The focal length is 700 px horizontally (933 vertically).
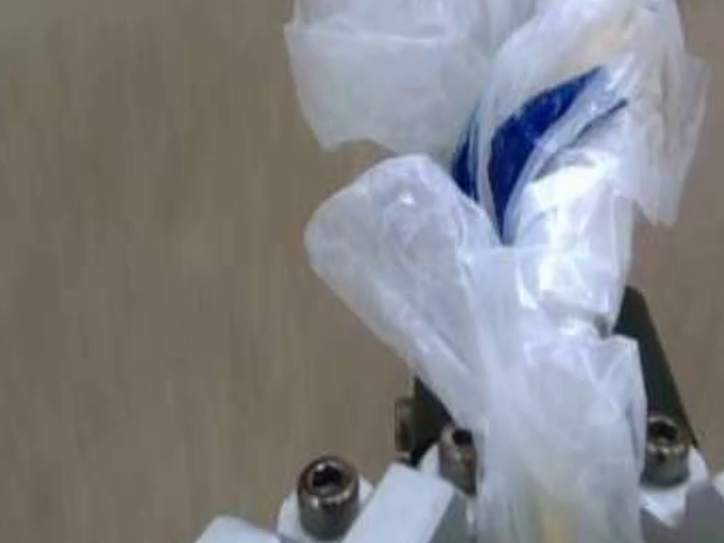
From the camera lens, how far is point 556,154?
10.3 cm

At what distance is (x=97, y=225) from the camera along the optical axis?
16.20 inches

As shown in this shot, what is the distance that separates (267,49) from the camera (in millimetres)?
439

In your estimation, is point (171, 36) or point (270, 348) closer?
point (270, 348)

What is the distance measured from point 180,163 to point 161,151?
0.016 meters

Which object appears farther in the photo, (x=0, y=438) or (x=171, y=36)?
(x=171, y=36)

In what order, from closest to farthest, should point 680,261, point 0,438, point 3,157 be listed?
point 680,261 → point 0,438 → point 3,157

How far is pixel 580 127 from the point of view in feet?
0.340

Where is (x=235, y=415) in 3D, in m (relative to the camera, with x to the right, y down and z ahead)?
(-0.058, 0.051, 0.339)

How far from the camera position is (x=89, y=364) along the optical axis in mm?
373

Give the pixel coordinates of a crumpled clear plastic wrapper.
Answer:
(498, 93)

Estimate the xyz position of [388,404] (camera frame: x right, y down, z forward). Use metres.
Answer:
(0.013, 0.046, 0.322)

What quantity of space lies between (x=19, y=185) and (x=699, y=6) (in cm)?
40.5

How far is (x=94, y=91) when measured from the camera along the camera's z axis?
0.459 metres

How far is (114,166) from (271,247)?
0.115 m

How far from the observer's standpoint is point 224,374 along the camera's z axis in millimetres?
350

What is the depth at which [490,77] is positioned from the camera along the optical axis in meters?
0.112

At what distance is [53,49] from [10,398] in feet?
0.640
